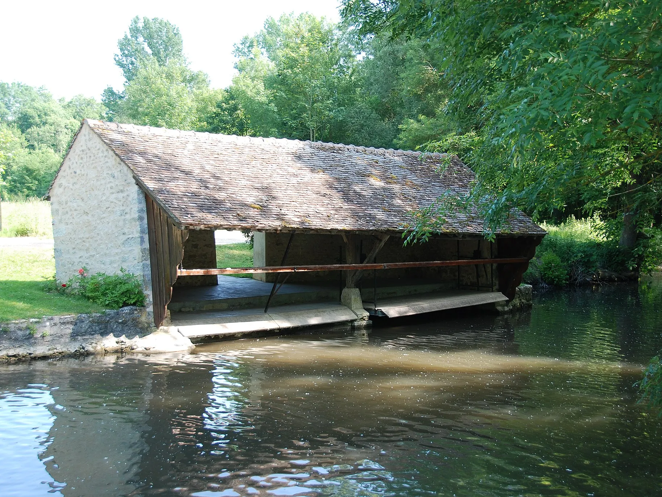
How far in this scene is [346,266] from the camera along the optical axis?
1013 centimetres

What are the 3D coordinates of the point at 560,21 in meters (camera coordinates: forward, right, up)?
(3.99, 1.69, 1.67)

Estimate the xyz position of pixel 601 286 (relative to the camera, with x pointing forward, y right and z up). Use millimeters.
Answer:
(18274, 9137, -1284)

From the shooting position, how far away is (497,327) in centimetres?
1091

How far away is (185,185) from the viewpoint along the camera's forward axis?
8.82 metres

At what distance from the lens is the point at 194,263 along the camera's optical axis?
41.9ft

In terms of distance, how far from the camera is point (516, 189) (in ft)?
20.6

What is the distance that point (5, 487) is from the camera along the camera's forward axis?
13.4ft

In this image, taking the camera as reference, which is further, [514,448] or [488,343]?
[488,343]

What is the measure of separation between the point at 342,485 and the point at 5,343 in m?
5.59

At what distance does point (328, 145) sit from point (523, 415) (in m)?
8.49

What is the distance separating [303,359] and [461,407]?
9.04 ft

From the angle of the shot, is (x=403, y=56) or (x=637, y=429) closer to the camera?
(x=637, y=429)

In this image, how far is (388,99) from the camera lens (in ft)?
86.0

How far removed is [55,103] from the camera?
5376 cm

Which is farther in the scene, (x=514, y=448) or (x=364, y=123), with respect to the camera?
(x=364, y=123)

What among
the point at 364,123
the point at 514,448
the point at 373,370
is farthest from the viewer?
the point at 364,123

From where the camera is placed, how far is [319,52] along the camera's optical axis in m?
26.6

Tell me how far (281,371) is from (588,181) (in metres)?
4.47

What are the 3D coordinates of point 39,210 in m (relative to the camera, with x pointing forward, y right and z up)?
(18.33, -9.79, 1.29)

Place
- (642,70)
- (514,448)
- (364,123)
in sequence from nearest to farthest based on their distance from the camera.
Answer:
(642,70)
(514,448)
(364,123)

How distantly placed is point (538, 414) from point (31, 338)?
21.7 ft

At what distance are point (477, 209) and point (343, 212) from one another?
299 centimetres
